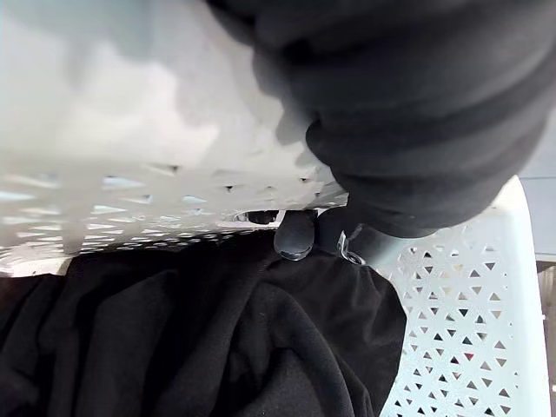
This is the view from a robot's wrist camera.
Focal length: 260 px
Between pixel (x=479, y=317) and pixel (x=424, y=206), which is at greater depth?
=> Pixel (x=479, y=317)
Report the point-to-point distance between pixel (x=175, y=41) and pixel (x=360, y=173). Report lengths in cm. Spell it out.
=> Four centimetres
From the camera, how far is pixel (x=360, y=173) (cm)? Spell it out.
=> Six centimetres
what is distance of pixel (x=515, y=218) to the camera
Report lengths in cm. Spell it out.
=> Sixteen centimetres
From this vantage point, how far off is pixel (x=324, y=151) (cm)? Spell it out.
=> Six centimetres
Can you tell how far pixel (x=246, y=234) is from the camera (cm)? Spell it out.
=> Fourteen centimetres
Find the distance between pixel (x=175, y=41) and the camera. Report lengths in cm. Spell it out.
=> Four centimetres
